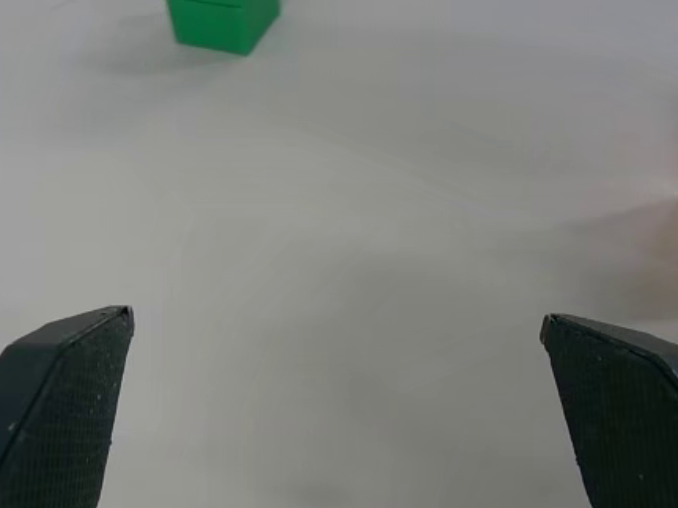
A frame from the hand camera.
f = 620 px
What depth does the camera see pixel [656, 464] at? Answer in centimetres.
approximately 7.3 cm

checking depth order, pixel [636, 265] or pixel [81, 332] nearer the camera?
pixel [81, 332]

So how far away from us is pixel [620, 478] in this picture? Answer in centimetres.
approximately 8.0 cm

At what distance from the camera does pixel [33, 400] appear? Answer in centimetres.
approximately 6.3 cm

the camera and pixel [669, 254] more than 8.1 cm apart?
yes

From the camera, how far is pixel [32, 348]? Answer in centimetres.
approximately 7.2 cm

